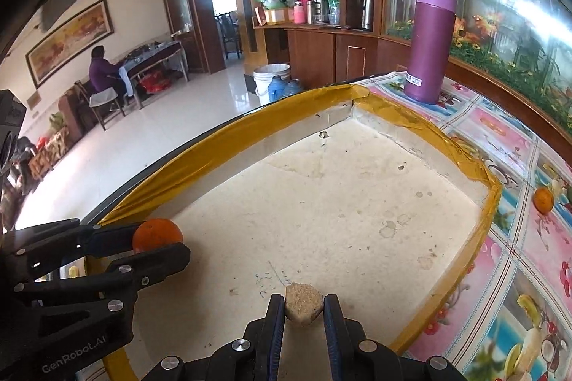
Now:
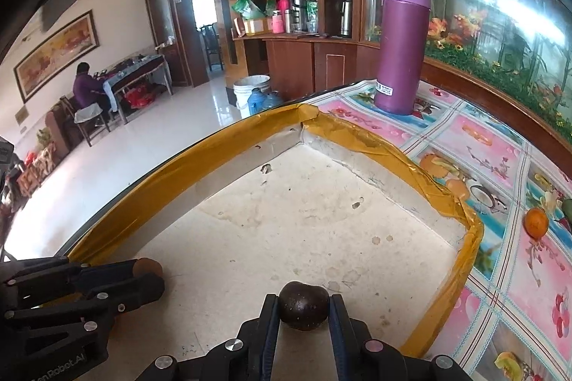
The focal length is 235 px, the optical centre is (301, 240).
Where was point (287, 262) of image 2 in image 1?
[350, 205]
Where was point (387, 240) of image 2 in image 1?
[427, 194]
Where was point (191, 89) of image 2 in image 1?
[208, 76]
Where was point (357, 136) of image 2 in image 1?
[402, 113]
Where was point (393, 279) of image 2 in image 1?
[435, 223]
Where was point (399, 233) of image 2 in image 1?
[436, 190]
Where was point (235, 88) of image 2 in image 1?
[255, 75]
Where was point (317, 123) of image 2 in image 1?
[367, 101]
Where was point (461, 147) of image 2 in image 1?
[479, 134]
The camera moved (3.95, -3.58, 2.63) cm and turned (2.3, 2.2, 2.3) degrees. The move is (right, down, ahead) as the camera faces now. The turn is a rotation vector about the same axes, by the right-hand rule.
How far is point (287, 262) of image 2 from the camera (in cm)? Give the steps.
Match in image 1: (350, 205)
Lens distortion: small
Without the rotation = (350, 205) rotated by (-2.3, -2.2, -2.3) degrees = (339, 213)
Shift in x = 339 - 287 = 52 px
Pixels from centre = 339 - 301 = 38 px
Depth = (focal length * move right - pixels from centre * move ahead) / shift = (235 * 3.95 - 38 * 2.63) / 52 = (928.25 - 99.94) / 52 = 828.31 / 52 = 15.9 cm
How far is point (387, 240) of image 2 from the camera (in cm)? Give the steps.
Match in image 1: (427, 194)
Lens distortion: too large to triangulate
Estimated depth ~ 15.6 cm
